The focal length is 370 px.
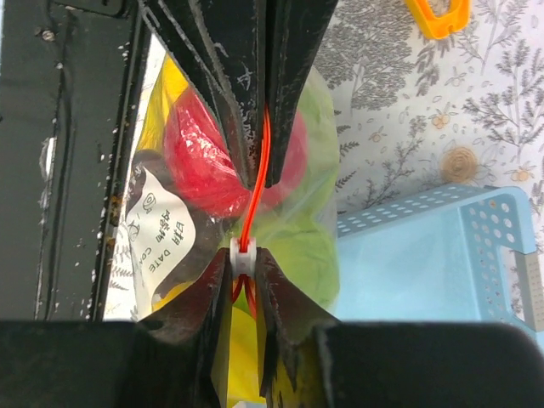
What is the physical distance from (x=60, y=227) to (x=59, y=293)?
7.8cm

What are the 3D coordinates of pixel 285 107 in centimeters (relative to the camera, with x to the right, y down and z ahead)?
(0.4, -3.0, 11.4)

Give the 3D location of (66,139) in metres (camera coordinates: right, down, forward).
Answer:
(-0.209, -0.066, 0.360)

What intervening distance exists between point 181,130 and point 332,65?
250 mm

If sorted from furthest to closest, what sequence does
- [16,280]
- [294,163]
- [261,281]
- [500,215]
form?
[16,280], [500,215], [294,163], [261,281]

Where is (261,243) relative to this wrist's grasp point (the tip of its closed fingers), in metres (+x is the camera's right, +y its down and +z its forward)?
(0.007, -0.003, 0.014)

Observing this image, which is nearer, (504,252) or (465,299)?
(504,252)

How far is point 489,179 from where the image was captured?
405 mm

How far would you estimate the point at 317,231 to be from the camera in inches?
7.32

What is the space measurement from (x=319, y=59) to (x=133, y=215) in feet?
0.868

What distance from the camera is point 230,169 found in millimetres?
158

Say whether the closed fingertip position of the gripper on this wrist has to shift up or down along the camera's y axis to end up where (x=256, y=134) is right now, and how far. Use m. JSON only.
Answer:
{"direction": "up", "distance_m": 0.042}

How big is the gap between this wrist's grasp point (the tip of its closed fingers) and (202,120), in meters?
0.060

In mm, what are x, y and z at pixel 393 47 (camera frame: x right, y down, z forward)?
(117, -153, 367)

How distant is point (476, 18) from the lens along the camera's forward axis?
0.368 m

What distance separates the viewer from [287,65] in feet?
0.341

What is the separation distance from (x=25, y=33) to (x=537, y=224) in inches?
22.22

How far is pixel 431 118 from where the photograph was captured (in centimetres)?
38.5

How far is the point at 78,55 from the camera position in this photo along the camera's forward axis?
344mm

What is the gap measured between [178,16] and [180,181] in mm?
73

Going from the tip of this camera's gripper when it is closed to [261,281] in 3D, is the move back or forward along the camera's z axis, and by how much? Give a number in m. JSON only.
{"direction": "back", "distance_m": 0.049}

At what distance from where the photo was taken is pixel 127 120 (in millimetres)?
363

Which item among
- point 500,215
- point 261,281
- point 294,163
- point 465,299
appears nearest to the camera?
point 261,281

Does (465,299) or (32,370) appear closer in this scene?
(32,370)

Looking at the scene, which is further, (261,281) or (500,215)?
(500,215)

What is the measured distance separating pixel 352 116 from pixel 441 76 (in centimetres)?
9.5

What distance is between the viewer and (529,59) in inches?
14.96
